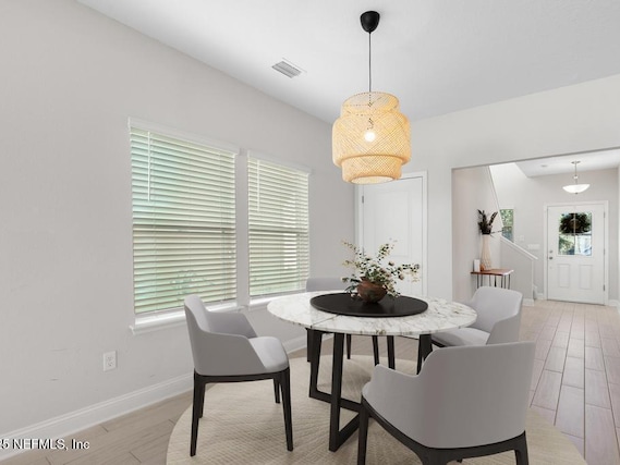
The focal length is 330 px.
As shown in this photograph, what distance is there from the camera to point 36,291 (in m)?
1.98

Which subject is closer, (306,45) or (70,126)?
(70,126)

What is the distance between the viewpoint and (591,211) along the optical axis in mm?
6421

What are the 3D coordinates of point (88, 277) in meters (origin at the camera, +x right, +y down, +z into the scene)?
(-1.45, 0.29, 2.18)

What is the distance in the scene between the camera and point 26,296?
1947 mm

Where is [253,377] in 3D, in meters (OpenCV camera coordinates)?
(-0.30, 0.78, 1.77)

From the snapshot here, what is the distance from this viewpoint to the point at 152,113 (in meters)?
2.52

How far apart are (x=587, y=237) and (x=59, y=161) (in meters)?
8.34

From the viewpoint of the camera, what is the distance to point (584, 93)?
10.1 feet

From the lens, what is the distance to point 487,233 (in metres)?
5.38

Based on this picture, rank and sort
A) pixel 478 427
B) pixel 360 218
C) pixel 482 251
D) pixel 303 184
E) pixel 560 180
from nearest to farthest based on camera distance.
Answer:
pixel 478 427, pixel 303 184, pixel 360 218, pixel 482 251, pixel 560 180

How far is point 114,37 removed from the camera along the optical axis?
2.34 meters

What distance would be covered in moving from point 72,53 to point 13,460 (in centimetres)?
243

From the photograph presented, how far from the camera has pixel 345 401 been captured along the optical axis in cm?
207

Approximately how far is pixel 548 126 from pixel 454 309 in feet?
8.05

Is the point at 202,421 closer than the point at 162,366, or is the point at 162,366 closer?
the point at 202,421

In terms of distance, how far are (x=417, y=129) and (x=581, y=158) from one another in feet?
11.4

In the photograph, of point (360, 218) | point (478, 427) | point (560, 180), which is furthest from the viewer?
point (560, 180)

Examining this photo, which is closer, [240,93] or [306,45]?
[306,45]

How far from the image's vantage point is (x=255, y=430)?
6.72ft

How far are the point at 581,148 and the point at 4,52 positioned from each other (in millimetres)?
4481

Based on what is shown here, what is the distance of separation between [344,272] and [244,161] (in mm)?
2012

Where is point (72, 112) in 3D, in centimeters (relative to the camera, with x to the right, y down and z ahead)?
(-153, -77, 214)
